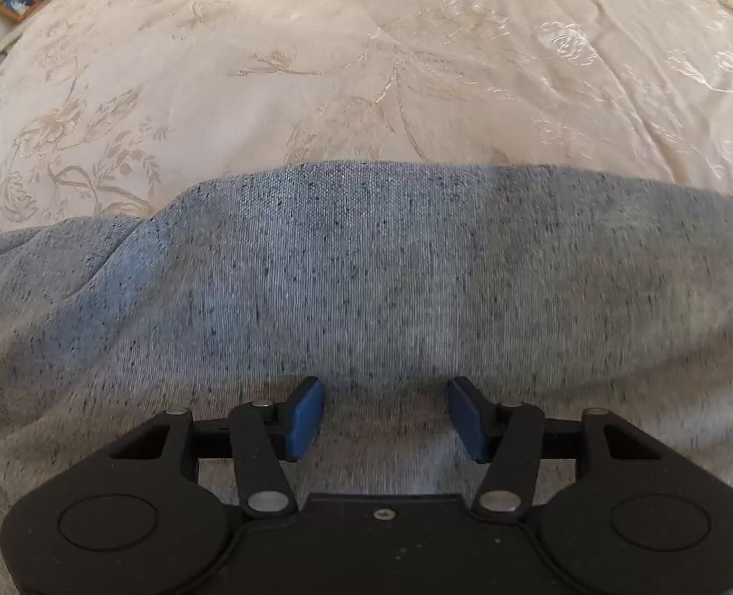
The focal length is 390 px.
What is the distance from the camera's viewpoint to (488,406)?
0.104 metres

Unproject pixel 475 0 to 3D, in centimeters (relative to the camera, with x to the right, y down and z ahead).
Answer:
(8.0, -23.0, 23.0)

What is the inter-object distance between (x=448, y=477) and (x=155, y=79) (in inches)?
12.20

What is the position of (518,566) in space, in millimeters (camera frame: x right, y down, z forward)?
(21, 39, 44)

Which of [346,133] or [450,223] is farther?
[346,133]

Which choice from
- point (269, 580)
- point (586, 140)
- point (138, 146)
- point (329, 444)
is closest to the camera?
point (269, 580)

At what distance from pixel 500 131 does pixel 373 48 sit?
0.102m

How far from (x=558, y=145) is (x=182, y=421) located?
0.198m

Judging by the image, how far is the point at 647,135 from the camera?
172mm

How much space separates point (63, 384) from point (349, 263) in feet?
0.463

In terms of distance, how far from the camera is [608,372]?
4.92 inches

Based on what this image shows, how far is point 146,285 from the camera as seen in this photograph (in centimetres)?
14.7

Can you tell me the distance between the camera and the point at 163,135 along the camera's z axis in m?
0.200

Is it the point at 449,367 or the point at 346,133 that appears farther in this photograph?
the point at 346,133

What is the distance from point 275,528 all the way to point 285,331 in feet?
0.290

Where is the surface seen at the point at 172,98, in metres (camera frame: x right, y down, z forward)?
(-0.131, -0.132, 0.214)

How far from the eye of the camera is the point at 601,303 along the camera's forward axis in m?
0.131

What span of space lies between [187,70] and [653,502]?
32.0cm

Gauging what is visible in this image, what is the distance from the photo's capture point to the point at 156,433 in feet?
0.277

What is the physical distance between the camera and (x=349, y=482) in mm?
123

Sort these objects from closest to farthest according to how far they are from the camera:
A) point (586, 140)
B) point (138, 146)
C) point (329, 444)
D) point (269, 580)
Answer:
point (269, 580)
point (329, 444)
point (586, 140)
point (138, 146)

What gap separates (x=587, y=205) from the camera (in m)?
0.144

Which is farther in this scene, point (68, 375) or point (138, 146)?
point (138, 146)
